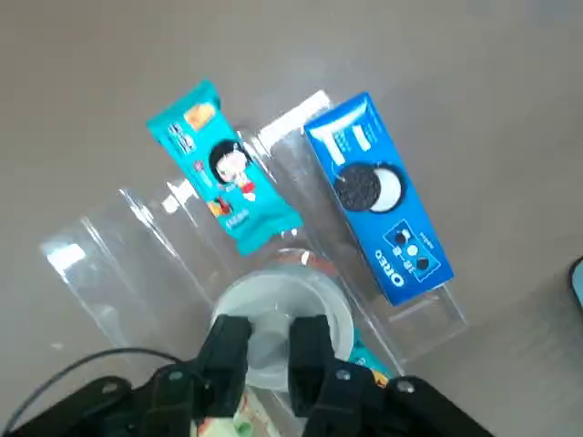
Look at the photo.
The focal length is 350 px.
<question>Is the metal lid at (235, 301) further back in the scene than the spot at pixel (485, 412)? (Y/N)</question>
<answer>N</answer>
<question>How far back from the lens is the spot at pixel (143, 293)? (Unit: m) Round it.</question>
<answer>Around 0.39 metres.</answer>
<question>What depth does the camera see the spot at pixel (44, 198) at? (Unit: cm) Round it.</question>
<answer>38 centimetres, roughly.</answer>
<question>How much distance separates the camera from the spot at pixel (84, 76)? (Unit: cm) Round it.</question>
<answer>I'd estimate 36 centimetres.</answer>
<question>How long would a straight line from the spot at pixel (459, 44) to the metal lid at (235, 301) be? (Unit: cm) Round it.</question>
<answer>Just about 35 centimetres.</answer>
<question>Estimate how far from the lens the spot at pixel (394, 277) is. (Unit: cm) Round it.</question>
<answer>About 30 centimetres.</answer>
